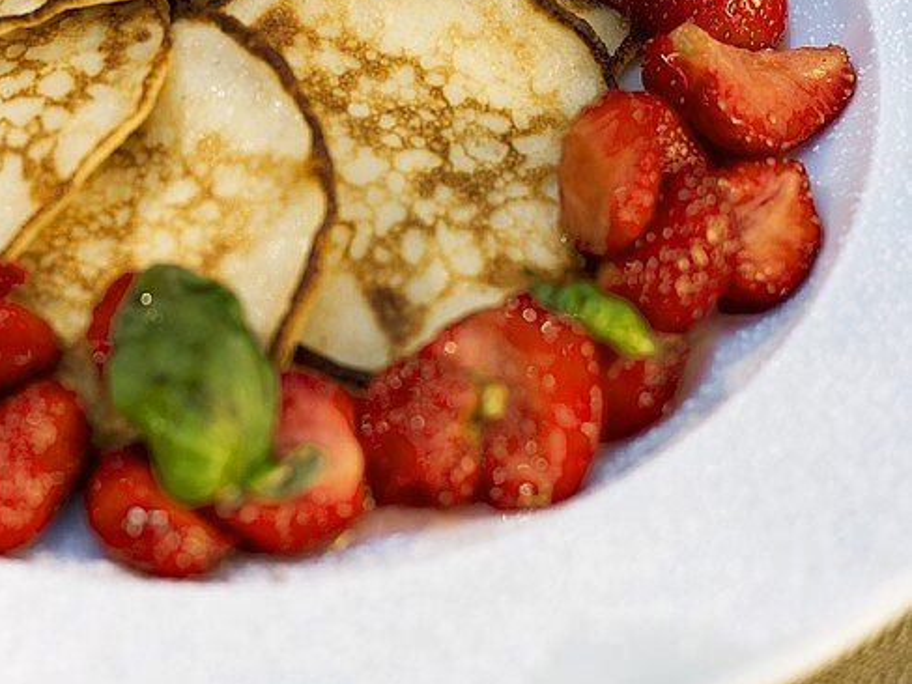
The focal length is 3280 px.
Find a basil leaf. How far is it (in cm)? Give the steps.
Pixel: (193, 384)
Endpoints: (154, 264), (230, 498)
Span in the image = √((230 - 154)² + (498 - 264)²) = 246 px
Actual span ≈ 3.7 cm
Distance = focal length × actual span / span in the image = 3280 × 3.7 / 246 = 49.3 cm
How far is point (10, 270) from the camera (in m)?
0.55
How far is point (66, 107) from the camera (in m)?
0.57
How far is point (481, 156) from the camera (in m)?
0.57
